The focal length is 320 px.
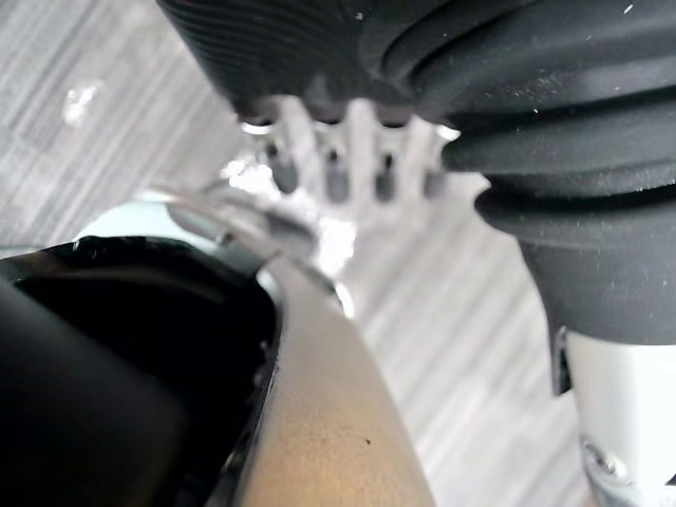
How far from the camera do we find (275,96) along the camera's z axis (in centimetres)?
9.0

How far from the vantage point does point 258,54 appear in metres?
0.07

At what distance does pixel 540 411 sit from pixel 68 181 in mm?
1013

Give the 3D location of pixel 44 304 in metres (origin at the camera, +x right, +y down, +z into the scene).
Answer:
(-0.092, 0.013, 0.096)

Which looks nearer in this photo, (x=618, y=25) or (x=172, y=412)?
(x=618, y=25)

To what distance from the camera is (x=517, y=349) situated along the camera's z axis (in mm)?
680

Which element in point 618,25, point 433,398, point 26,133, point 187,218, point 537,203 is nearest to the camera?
point 618,25

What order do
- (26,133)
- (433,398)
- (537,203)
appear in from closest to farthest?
1. (537,203)
2. (26,133)
3. (433,398)

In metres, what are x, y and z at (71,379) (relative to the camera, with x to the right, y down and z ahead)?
(-0.057, 0.024, 0.064)

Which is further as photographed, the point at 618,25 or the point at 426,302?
the point at 426,302

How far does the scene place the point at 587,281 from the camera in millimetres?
61

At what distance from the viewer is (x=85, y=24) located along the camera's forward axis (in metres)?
0.44

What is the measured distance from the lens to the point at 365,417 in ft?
0.22

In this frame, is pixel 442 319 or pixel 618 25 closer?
pixel 618 25

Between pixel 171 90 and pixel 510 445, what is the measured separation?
3.158ft

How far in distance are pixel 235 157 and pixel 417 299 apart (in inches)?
16.23

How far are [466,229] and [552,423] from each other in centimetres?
51.8

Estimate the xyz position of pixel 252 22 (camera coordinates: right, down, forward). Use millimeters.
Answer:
(-20, -49, 66)

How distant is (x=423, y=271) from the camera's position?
0.61 metres

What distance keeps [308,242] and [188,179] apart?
0.22m

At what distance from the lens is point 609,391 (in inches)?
2.73

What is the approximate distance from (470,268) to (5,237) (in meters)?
0.79

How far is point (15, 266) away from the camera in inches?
5.34
